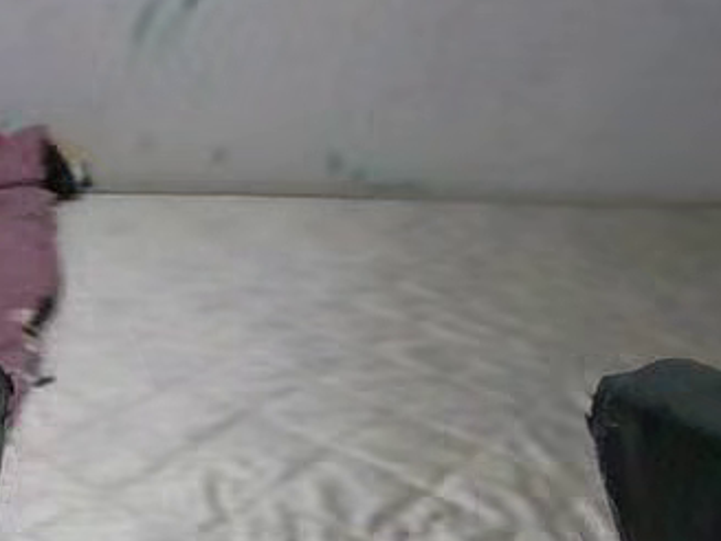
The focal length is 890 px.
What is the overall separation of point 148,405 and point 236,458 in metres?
0.124

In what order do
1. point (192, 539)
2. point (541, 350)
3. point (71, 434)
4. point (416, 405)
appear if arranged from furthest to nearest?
point (541, 350) → point (416, 405) → point (71, 434) → point (192, 539)

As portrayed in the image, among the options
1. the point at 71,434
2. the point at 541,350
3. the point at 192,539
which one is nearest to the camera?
the point at 192,539

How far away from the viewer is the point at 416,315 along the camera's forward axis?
3.636 feet

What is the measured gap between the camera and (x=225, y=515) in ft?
2.339

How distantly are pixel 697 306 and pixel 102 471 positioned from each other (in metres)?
0.830

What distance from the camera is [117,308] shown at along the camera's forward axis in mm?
1047

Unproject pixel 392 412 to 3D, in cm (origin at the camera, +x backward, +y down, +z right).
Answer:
(-89.2, 14.3, 3.1)

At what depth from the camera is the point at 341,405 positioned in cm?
89.5

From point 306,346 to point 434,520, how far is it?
31.5 centimetres

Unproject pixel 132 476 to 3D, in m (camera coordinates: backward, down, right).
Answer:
(-0.749, 0.180, -0.198)

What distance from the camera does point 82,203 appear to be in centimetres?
137.5

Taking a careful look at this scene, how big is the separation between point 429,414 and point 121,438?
30.5 cm

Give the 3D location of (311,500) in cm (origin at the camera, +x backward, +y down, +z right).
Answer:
(-74.5, 19.6, -4.1)

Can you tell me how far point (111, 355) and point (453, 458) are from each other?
0.383m

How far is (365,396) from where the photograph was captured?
91.4 centimetres

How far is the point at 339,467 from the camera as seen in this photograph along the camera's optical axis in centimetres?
79.4

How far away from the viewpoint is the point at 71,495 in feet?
2.341

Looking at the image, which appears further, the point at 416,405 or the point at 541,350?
the point at 541,350

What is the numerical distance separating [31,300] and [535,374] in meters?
0.569

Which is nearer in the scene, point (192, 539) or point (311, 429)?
point (192, 539)

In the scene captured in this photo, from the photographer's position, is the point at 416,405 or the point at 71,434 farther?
the point at 416,405

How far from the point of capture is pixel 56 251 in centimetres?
112.7
